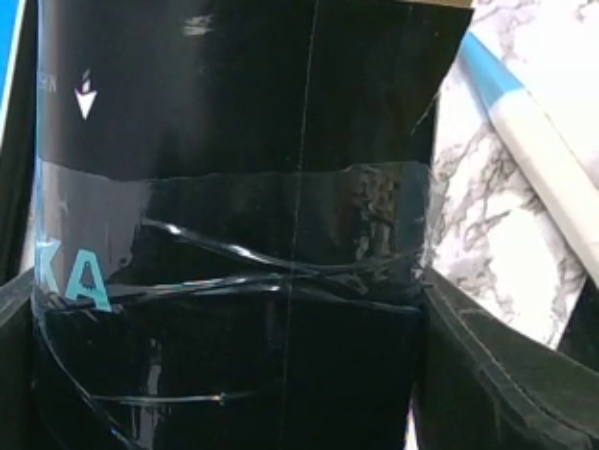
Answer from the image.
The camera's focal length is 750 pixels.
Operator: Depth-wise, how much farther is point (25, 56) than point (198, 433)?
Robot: Depth-wise, point (25, 56) exceeds point (198, 433) by 27.3 centimetres.
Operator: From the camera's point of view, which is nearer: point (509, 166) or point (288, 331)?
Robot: Comparing point (509, 166) with point (288, 331), the nearer to the camera is point (288, 331).
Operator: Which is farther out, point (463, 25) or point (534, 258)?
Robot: When point (463, 25) and point (534, 258) are compared by camera distance, the farther is point (534, 258).
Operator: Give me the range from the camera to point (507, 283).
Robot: Point (507, 283) lies at roughly 37.8 centimetres from the camera.
